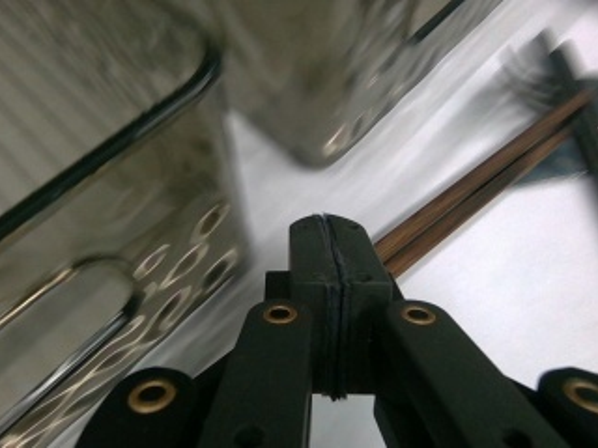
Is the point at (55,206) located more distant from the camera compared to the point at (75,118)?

No

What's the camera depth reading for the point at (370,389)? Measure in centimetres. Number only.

7.5

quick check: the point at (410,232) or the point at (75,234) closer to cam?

point at (75,234)

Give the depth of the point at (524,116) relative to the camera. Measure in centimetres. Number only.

15.3

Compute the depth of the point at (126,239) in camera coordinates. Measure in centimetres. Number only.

7.0

